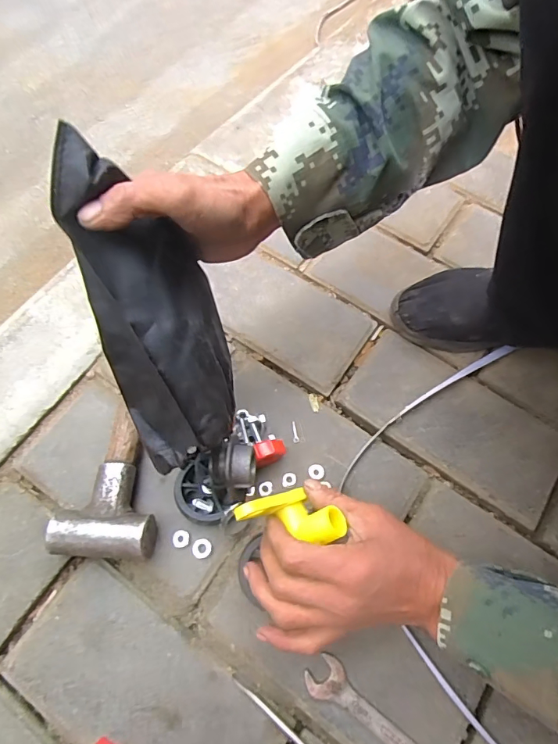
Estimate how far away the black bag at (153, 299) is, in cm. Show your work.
Edge pixels: (63, 121), (189, 459)
Actual span ~ 26.1 cm
Span in pixels = sqrt((189 - 63)**2 + (459 - 121)**2) = 361 px
Focal length ~ 440 px
Depth = focal length * actual span / span in pixels = 440 * 26.1 / 361 = 31.8 cm
